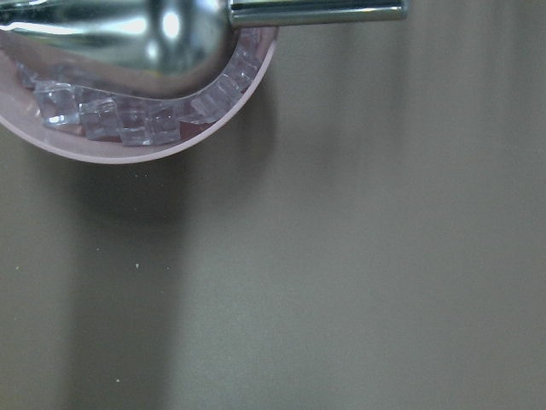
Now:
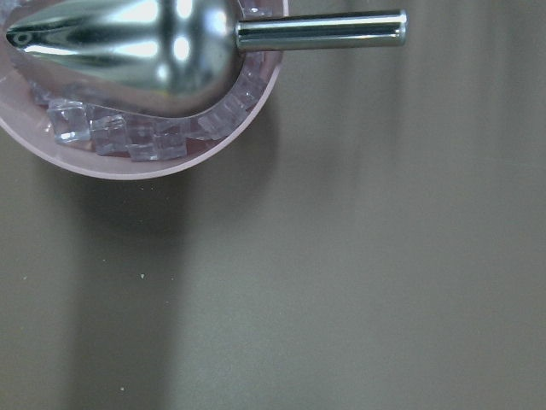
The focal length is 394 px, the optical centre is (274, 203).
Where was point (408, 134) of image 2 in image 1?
[410, 118]
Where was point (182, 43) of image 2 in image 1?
[172, 18]
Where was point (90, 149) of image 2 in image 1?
[80, 134]
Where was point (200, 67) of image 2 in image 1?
[192, 45]
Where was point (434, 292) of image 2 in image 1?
[437, 281]
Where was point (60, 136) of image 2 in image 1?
[49, 119]
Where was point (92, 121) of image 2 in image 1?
[82, 104]
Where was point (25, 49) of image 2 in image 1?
[10, 28]
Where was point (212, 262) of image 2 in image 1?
[208, 251]
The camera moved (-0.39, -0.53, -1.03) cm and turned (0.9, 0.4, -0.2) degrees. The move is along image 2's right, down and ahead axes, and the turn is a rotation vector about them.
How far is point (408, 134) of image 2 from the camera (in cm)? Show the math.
Match in image 1: (410, 118)
Lens distortion: small
With the camera's turn undone = (410, 118) rotated by (-0.9, -0.4, 0.2) degrees = (407, 125)
Disparity in y = 125 - 134 = -9 px, too small to triangulate
Depth: about 34.5 cm
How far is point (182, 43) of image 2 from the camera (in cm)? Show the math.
Match in image 1: (172, 18)
Lens distortion: small
With the camera's turn undone = (172, 18) rotated by (-0.9, -0.4, 0.2) degrees = (170, 25)
Disparity in y = 25 - 43 = -18 px
Pixels from centre = 25 - 203 = -178 px
Depth = (focal length * move down - pixels from centre * move ahead) / disparity = (394 * (-0.53) - (-178) * (-1.03)) / (-18) = (-208.82 - 183.34) / (-18) = -392.16 / (-18) = 21.8 cm
